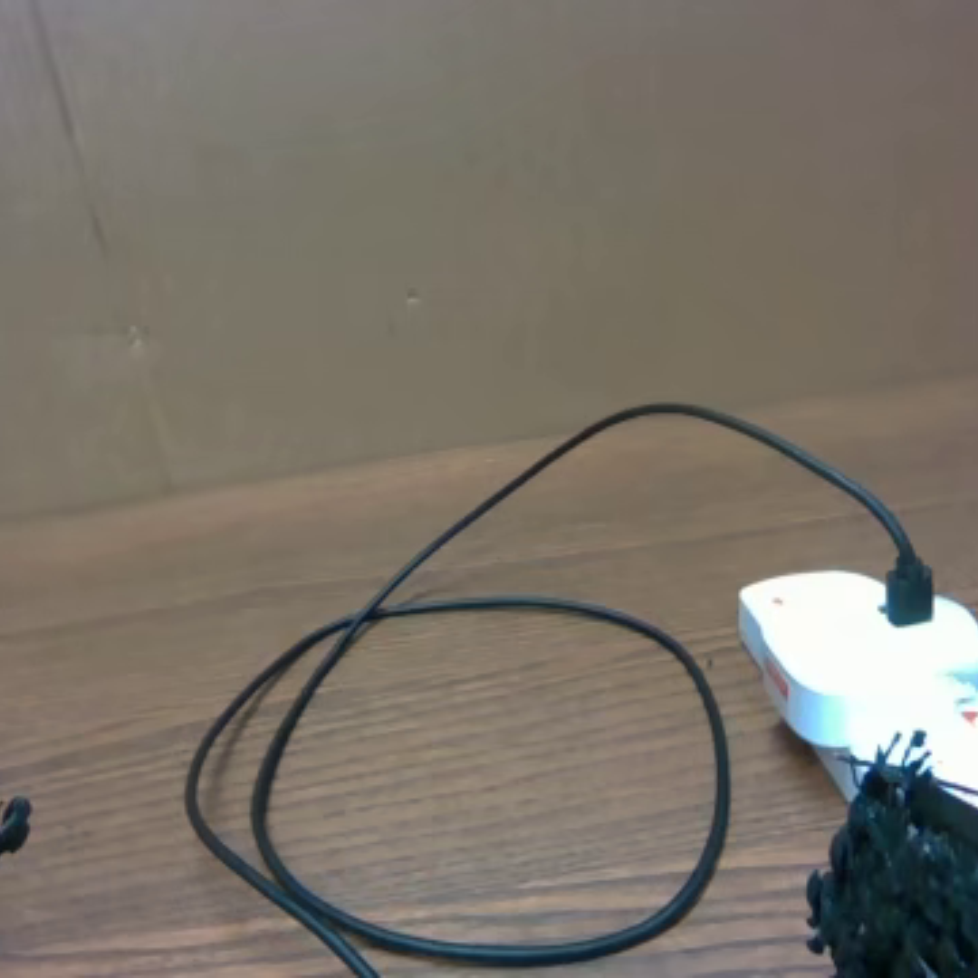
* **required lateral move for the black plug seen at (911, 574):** right
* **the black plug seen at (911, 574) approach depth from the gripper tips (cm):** 19
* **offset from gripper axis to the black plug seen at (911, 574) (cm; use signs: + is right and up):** [17, -8]
